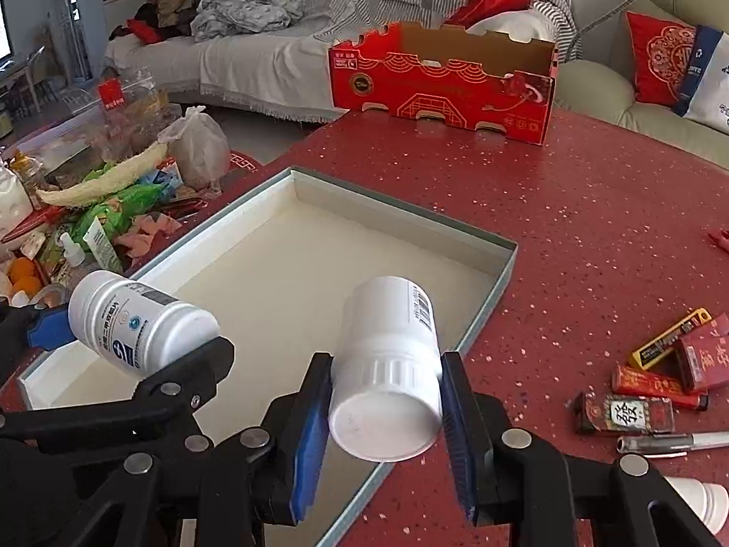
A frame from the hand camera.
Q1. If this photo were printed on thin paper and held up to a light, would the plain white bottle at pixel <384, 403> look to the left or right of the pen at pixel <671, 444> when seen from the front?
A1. left

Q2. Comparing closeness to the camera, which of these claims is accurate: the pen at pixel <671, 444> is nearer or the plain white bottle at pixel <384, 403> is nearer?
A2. the plain white bottle is nearer

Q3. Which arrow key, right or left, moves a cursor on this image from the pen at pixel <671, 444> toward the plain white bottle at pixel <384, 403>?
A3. left

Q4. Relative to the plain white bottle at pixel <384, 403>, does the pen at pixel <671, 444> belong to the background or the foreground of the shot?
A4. the background

